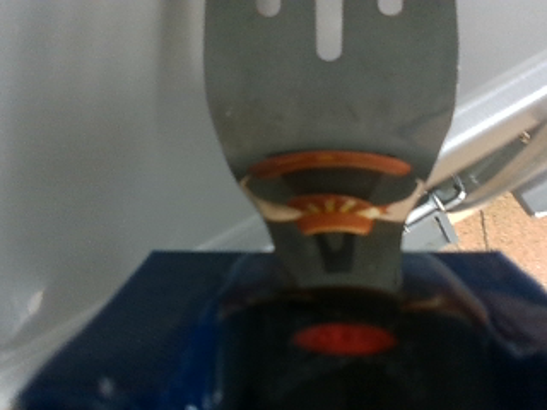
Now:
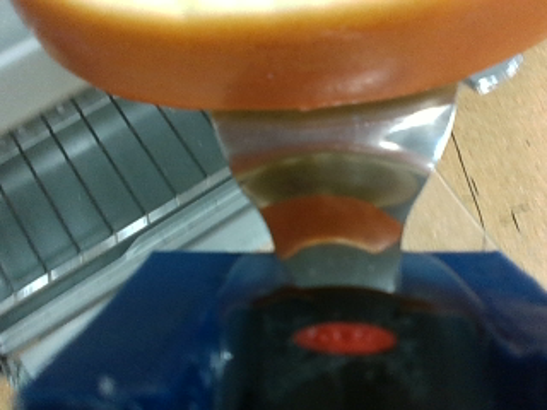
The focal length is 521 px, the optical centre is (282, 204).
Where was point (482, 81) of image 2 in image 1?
[542, 217]
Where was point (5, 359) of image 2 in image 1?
out of view
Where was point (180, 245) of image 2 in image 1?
hidden
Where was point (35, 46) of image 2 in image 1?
hidden
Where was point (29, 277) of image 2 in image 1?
out of view
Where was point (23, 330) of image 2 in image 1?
out of view
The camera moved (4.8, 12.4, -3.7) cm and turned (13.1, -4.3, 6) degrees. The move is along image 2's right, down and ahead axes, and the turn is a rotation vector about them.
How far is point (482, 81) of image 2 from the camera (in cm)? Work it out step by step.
In image 1: (542, 217)
Lens distortion: small
With the camera's turn undone = (542, 217) rotated by (-13.1, 4.3, -6) degrees = (607, 310)
Disparity in y = 310 − 81 = 229 px
Pixels from centre = 310 − 204 = 106 px
Depth = (focal length × move down − pixels from centre × move ahead) ÷ disparity = (521 × 12.4 − 106 × (-3.7)) ÷ 229 = (6460.4 − (-392.2)) ÷ 229 = 6852.6 ÷ 229 = 29.9 cm
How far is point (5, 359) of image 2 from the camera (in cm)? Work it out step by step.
In image 1: out of view, so can't triangulate
Depth by eye ≈ 29.4 cm
